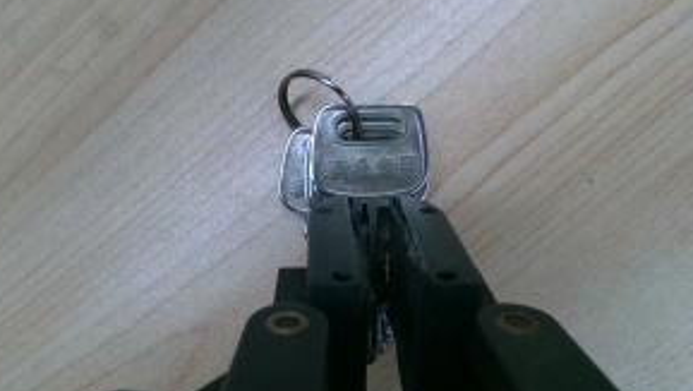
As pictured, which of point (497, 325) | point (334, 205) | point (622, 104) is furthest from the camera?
point (622, 104)

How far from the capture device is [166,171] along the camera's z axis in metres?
0.122

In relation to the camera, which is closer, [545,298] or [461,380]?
[461,380]

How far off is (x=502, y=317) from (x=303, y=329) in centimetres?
2.7

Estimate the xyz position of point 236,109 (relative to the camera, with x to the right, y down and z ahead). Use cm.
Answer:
(-2.6, -2.0, 12.2)

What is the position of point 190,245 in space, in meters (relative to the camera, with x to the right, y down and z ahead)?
(-0.037, 0.012, 0.121)

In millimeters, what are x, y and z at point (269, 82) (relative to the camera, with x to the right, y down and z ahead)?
(-18, -26, 122)

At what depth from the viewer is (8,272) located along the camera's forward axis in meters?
0.122

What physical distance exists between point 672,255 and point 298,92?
9.0cm

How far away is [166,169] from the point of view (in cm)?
12.2

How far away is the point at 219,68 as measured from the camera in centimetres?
12.2

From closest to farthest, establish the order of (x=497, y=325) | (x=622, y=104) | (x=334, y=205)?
(x=497, y=325) < (x=334, y=205) < (x=622, y=104)

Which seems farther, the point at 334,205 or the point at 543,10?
the point at 543,10

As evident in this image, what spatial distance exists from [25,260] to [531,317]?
0.378ft

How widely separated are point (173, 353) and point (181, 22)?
0.079 metres

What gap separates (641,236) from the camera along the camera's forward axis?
116mm

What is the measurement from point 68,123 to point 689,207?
143 millimetres

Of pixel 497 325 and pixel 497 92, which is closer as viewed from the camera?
pixel 497 325

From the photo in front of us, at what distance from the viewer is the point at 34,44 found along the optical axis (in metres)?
0.125

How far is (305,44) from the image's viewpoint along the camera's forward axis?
12.2cm

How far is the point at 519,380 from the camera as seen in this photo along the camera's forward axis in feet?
0.196

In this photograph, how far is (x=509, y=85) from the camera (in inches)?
4.70
